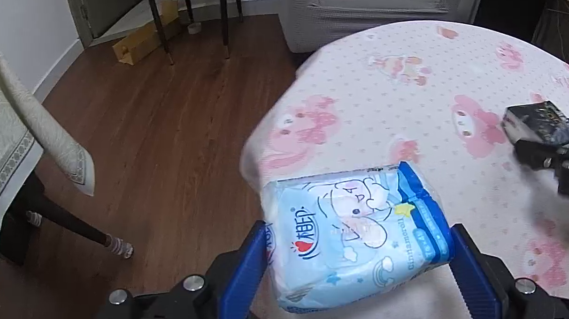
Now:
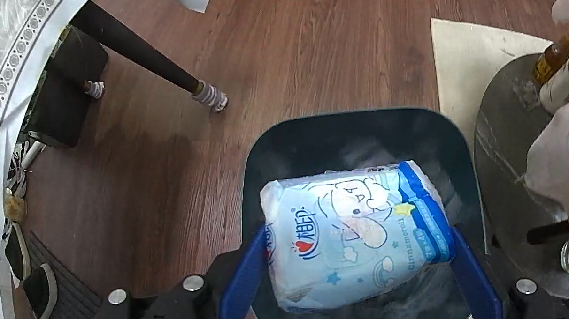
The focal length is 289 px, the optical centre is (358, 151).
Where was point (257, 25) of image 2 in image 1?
[154, 179]
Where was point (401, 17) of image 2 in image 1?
hidden
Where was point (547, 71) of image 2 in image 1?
hidden
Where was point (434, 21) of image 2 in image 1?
hidden
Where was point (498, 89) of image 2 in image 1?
hidden
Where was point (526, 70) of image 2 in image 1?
hidden
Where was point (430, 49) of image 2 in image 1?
hidden
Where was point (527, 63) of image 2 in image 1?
hidden
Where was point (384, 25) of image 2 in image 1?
hidden
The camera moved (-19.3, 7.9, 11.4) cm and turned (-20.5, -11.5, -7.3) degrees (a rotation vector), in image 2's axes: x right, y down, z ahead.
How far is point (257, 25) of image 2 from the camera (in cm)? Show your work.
In image 1: (154, 179)
Lens distortion: too large to triangulate
Depth by eye: about 69.3 cm
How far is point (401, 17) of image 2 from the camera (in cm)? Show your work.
In image 1: hidden, so can't triangulate
Depth by eye: about 68.7 cm
